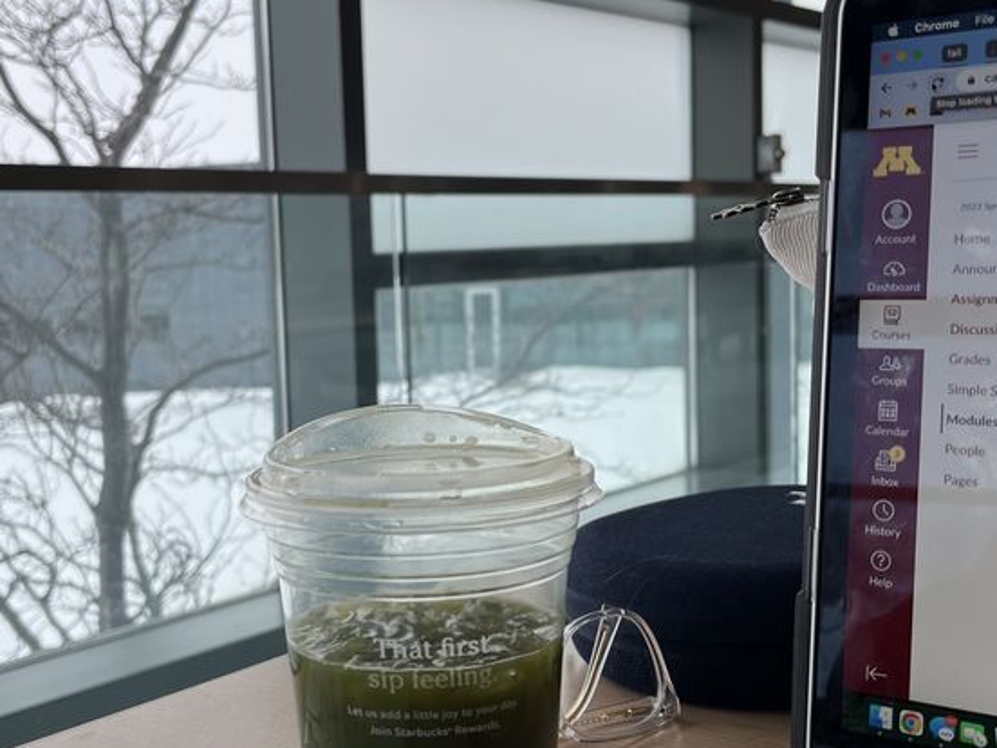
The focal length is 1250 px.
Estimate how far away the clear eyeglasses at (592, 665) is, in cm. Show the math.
Opposite edges: (614, 606), (614, 741)
Actual size ~ 6.6 cm
Size in the image = 741 - 606 = 135 px
Distance from the camera = focal length * actual size / size in the image = 1250 * 6.6 / 135 = 61.1 cm
